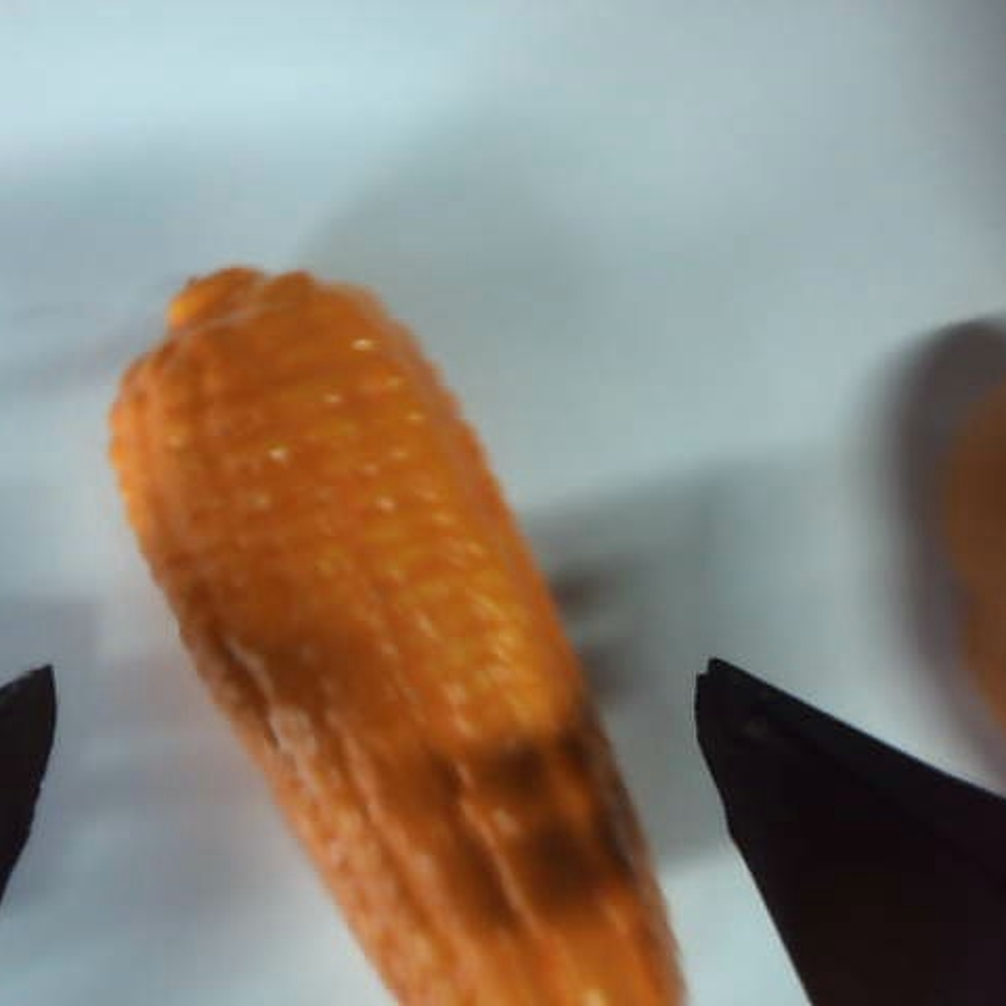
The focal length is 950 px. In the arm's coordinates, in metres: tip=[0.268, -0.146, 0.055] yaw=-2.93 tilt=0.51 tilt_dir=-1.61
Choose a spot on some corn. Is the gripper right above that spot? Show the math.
Corn: at (344, 566)
Going straight down, the gripper lands at: (380, 696)
Gap right in the picture ≈ -0.006 m
Gap up in the picture ≈ 0.018 m
Picture right, in the arm's axes = (cos(yaw), sin(yaw)) = (cos(-2.93), sin(-2.93)) = (-0.978, -0.210)
Picture up, in the arm's axes = (-sin(yaw), cos(yaw)) = (0.210, -0.978)
Move = gap right * picture right + gap up * picture up = -0.006 * (-0.978, -0.210) + 0.018 * (0.210, -0.978) = (0.010, -0.016) m
New position = tip + move = (0.268, -0.146) + (0.010, -0.016) = (0.278, -0.162) m
Distance to move = sqrt(0.010^2 + (-0.016)^2) = 0.019 m
Lined up (within 0.02 m)? 0.019 < 0.02, so yes
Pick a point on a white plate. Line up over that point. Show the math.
White plate: at (680, 235)
Going straight down, the gripper lands at: (380, 696)
Gap right in the picture ≈ 0.062 m
Gap up in the picture ≈ 0.084 m
Picture right, in the arm's axes = (cos(yaw), sin(yaw)) = (cos(-2.93), sin(-2.93)) = (-0.978, -0.210)
Picture up, in the arm's axes = (-sin(yaw), cos(yaw)) = (0.210, -0.978)
Move = gap right * picture right + gap up * picture up = 0.062 * (-0.978, -0.210) + 0.084 * (0.210, -0.978) = (-0.043, -0.095) m
New position = tip + move = (0.268, -0.146) + (-0.043, -0.095) = (0.225, -0.241) m
Distance to move = sqrt((-0.043)^2 + (-0.095)^2) = 0.104 m
Lined up before the move (within 0.02 m)? 0.104 >= 0.02, so no
